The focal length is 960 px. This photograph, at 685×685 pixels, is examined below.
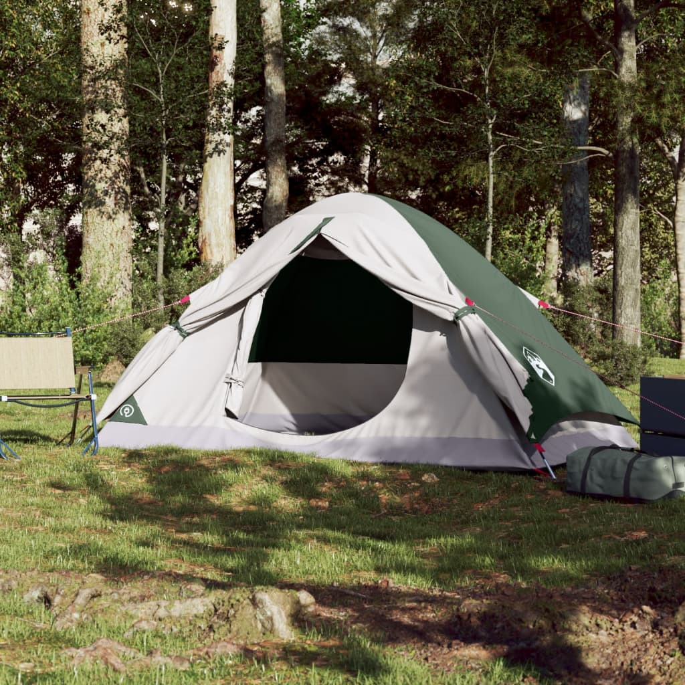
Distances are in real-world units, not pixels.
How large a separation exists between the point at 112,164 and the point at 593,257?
883 inches

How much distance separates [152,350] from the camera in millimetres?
8211

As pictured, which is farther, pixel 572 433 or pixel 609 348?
pixel 609 348

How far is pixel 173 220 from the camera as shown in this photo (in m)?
22.9

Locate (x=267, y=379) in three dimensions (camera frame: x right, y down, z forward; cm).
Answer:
(-77, 38, 977)

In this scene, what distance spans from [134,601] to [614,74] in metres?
11.7

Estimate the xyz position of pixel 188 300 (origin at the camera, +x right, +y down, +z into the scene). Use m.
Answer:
(-1.35, -0.37, 8.39)

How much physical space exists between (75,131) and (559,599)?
71.3 feet

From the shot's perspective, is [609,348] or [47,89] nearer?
[609,348]

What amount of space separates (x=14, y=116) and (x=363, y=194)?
51.1 feet

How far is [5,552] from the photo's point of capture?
15.2 ft

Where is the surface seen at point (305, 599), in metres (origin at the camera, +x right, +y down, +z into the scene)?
(-0.15, 1.00, 3.75)

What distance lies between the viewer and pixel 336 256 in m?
9.52

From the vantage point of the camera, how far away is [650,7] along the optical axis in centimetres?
1477

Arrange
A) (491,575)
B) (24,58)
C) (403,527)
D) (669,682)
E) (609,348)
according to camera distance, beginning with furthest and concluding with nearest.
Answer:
(24,58) → (609,348) → (403,527) → (491,575) → (669,682)

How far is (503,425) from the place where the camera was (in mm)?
7297

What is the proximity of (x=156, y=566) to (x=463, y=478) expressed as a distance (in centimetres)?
303

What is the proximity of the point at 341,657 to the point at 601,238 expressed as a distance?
29402 mm

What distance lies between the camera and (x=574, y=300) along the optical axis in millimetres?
13648

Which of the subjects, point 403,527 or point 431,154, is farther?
point 431,154

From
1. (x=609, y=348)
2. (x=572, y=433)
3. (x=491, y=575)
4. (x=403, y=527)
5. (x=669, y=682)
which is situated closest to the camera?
(x=669, y=682)

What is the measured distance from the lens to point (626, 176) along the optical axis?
547 inches

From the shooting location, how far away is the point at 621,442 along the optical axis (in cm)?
801
